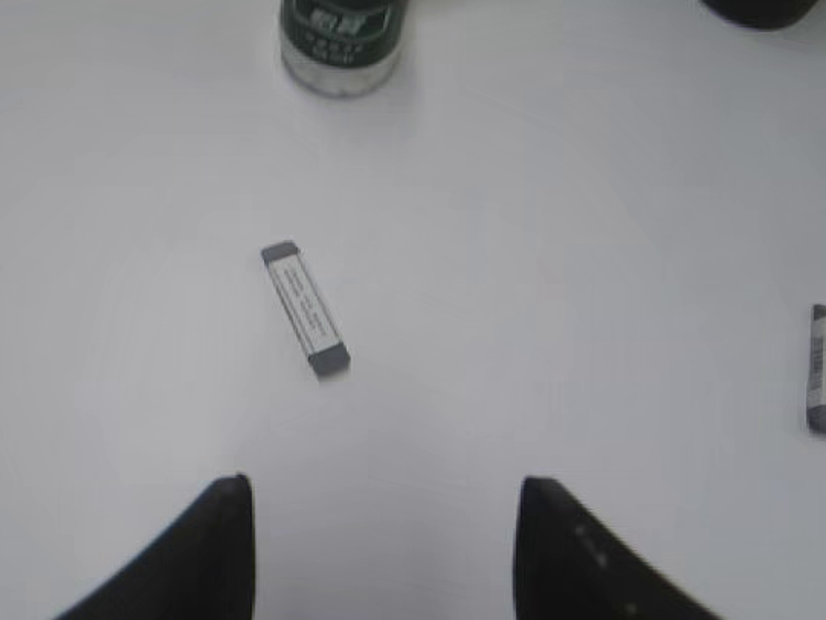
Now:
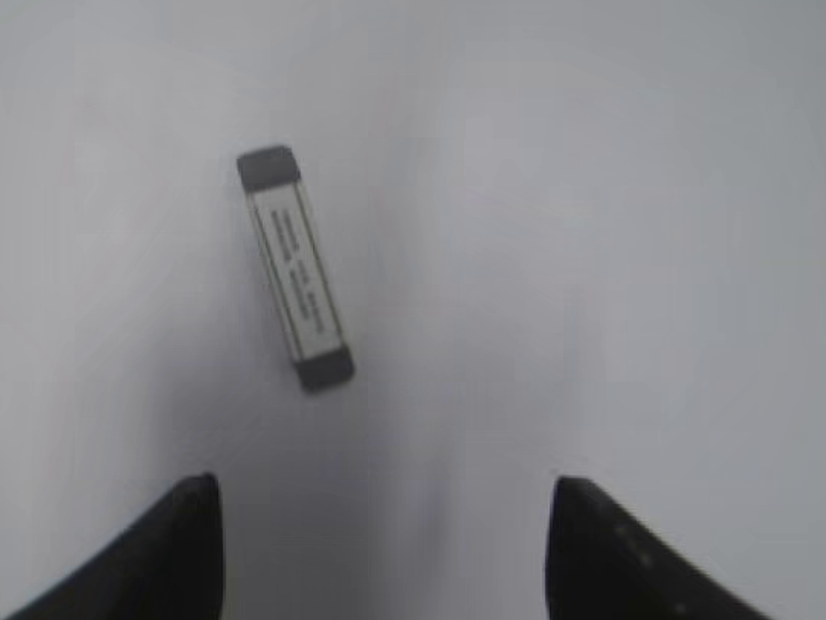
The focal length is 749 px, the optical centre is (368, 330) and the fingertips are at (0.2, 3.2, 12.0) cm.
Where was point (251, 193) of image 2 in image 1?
[269, 263]
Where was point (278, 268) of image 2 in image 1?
[292, 301]
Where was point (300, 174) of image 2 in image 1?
[300, 250]
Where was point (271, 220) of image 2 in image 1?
[284, 275]
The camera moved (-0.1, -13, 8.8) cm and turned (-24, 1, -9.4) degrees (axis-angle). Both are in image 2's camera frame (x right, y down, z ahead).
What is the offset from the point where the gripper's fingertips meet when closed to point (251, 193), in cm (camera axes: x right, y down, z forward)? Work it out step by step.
Same point in image 1: (269, 263)
Lens distortion: small
Without the rotation = (269, 263) rotated by (24, -1, 9.4) degrees = (283, -106)
Disparity in y = -106 − 193 = -299 px
Pixels from centre = -106 − 330 = -436 px
Depth = (focal length × move down − pixels from centre × move ahead) ÷ disparity = (749 × (-13) − (-436) × 8.8) ÷ (-299) = (-9737 − (-3836.8)) ÷ (-299) = -5900.2 ÷ (-299) = 19.7 cm
Right of the camera = (x − centre x) × depth ÷ focal length = (251 − 368) × 19.7 ÷ 749 = -3.1 cm
Down from the camera = (y − centre y) × depth ÷ focal length = (193 − 330) × 19.7 ÷ 749 = -3.6 cm
Offset = (right, down, depth) − fingertips = (-3.1, -3.6, 19.7) − (0.2, 3.2, 12.0) = (-3.3, -6.8, 7.7) cm
Between the fingers? no
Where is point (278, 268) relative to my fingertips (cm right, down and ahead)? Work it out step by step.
Same point in image 1: (292, 301)
Lens distortion: small
Without the rotation = (292, 301) rotated by (24, -1, 9.4) degrees = (303, -53)
Disparity in y = -53 − 268 = -321 px
Pixels from centre = -53 − 330 = -383 px
Depth = (focal length × move down − pixels from centre × move ahead) ÷ disparity = (749 × (-13) − (-383) × 8.8) ÷ (-321) = (-9737 − (-3370.4)) ÷ (-321) = -6366.6 ÷ (-321) = 19.8 cm
Right of the camera = (x − centre x) × depth ÷ focal length = (278 − 368) × 19.8 ÷ 749 = -2.4 cm
Down from the camera = (y − centre y) × depth ÷ focal length = (268 − 330) × 19.8 ÷ 749 = -1.6 cm
Offset = (right, down, depth) − fingertips = (-2.4, -1.6, 19.8) − (0.2, 3.2, 12.0) = (-2.6, -4.8, 7.8) cm
Between the fingers? no
